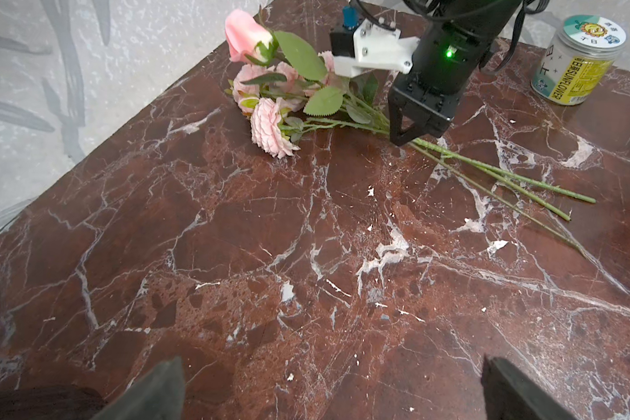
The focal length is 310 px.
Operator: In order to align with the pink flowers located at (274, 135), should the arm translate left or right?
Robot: Left
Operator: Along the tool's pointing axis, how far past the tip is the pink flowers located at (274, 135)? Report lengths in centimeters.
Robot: 32.5 centimeters
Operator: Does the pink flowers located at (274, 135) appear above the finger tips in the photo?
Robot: Yes
